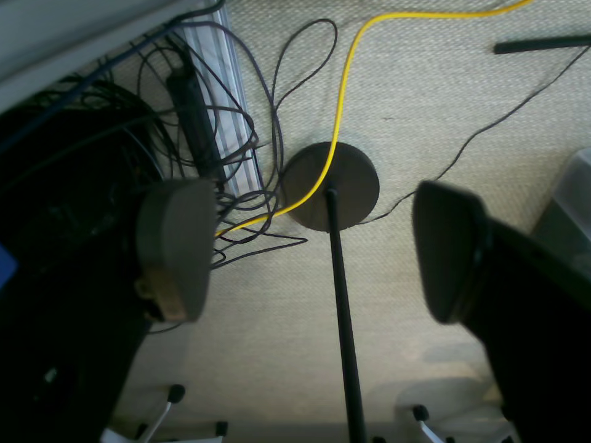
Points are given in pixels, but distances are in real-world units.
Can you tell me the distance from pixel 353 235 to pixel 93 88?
61.6cm

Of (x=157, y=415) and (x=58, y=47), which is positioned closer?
(x=58, y=47)

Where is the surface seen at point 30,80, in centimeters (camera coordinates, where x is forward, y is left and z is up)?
(16.9, 12.9, 6.8)

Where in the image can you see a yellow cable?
(340, 104)

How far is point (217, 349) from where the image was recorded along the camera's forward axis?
3.933 ft

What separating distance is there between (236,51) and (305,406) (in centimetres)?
149.3

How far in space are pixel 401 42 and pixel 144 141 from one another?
49.8 centimetres

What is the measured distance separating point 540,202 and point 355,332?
670 millimetres

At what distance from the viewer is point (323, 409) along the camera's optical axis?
5.111ft

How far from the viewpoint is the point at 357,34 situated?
54.6 cm

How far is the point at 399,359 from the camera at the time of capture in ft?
4.114

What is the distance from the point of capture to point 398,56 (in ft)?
1.871

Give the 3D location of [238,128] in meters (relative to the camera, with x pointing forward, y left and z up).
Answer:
(0.630, 0.104, 0.173)

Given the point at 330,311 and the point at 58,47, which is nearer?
the point at 58,47

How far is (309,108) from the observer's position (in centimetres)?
63.1

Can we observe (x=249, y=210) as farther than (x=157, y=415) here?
No

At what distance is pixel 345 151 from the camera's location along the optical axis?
0.671 metres

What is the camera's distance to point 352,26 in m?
0.541
